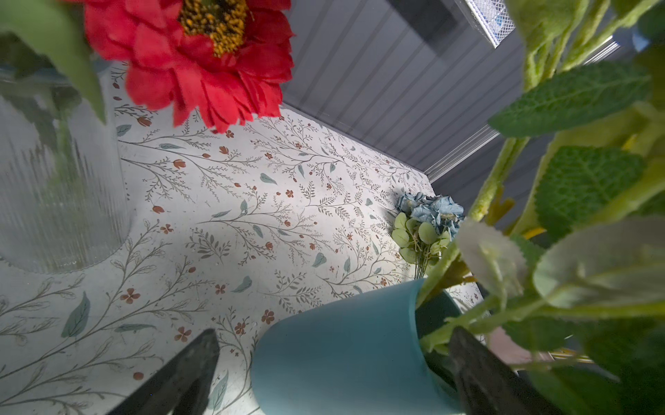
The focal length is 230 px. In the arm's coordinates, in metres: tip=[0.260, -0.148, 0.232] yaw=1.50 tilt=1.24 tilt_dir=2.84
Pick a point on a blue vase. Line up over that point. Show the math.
Blue vase: pixel (338, 360)
Where the gripper would land: (203, 389)
Error right in the image ≈ 0.053 m
Error up in the image ≈ 0.007 m
Image right, in the arm's axes = (cos(yaw), sin(yaw)) = (cos(1.50), sin(1.50)) = (0.071, 0.997)
Image up, in the arm's axes = (-sin(yaw), cos(yaw)) = (-0.997, 0.071)
Move = error right × image right + error up × image up = 0.053 × (0.071, 0.997) + 0.007 × (-0.997, 0.071) = (-0.003, 0.053) m
Target = tip + move = (0.260, -0.148) + (-0.003, 0.053) = (0.257, -0.095) m
Length of the move = √((-0.003)² + 0.053²) = 0.053 m
Lined up already (within 0.02 m)? 0.053 ≥ 0.02, so no
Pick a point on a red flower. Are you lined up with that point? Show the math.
Red flower: pixel (209, 56)
Where the gripper would land: (203, 389)
Error right in the image ≈ -0.078 m (measured parallel to the ground, though from here the point appears right of the landing spot)
Error up in the image ≈ 0.074 m
Image right, in the arm's axes = (cos(yaw), sin(yaw)) = (cos(1.50), sin(1.50)) = (0.071, 0.997)
Image up, in the arm's axes = (-sin(yaw), cos(yaw)) = (-0.997, 0.071)
Move = error right × image right + error up × image up = -0.078 × (0.071, 0.997) + 0.074 × (-0.997, 0.071) = (-0.079, -0.073) m
Target = tip + move = (0.260, -0.148) + (-0.079, -0.073) = (0.181, -0.221) m
Length of the move = √((-0.079)² + (-0.073)²) = 0.108 m
Lined up (within 0.02 m)? 0.108 ≥ 0.02, so no
